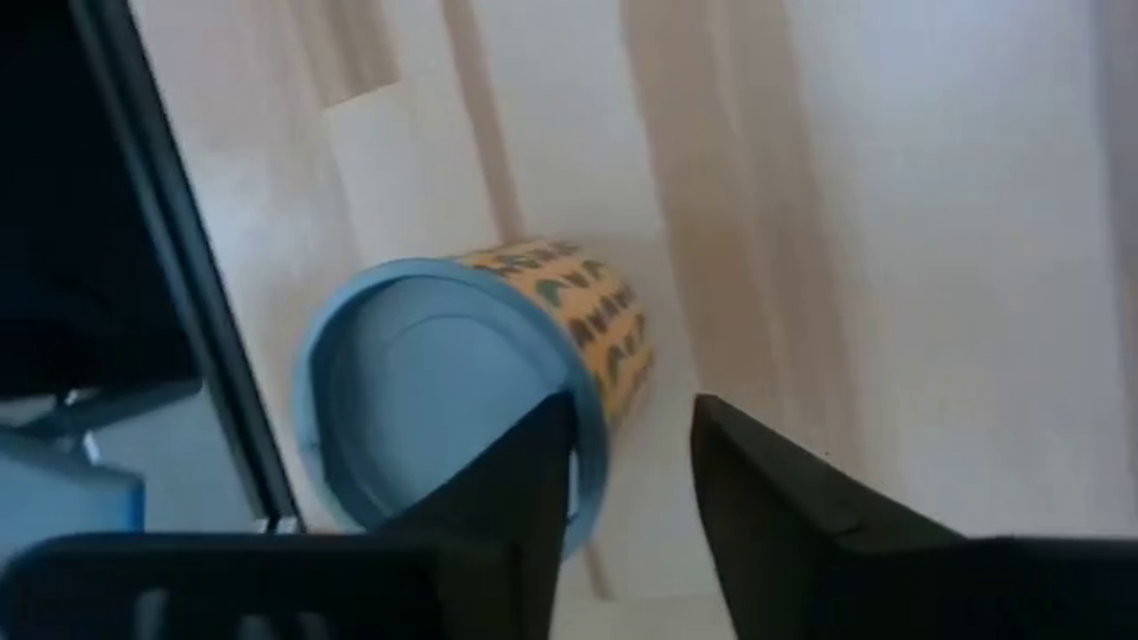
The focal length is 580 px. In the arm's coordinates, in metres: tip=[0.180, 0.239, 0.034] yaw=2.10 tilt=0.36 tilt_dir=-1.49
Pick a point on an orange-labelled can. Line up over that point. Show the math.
Orange-labelled can: at (466, 372)
Going straight down, the gripper lands at: (635, 421)
Gap right in the picture: about -0.027 m
Gap up in the picture: about 0.011 m
Picture right, in the arm's axes = (cos(yaw), sin(yaw)) = (cos(2.10), sin(2.10)) = (-0.505, 0.863)
Picture up, in the arm's axes = (-sin(yaw), cos(yaw)) = (-0.863, -0.505)
Move = gap right * picture right + gap up * picture up = -0.027 * (-0.505, 0.863) + 0.011 * (-0.863, -0.505) = (0.004, -0.029) m
Goal = tip + move = (0.180, 0.239) + (0.004, -0.029) = (0.184, 0.210) m
Distance to move = sqrt(0.004^2 + (-0.029)^2) = 0.029 m
Lined up before the move (within 0.02 m)? 0.029 >= 0.02, so no
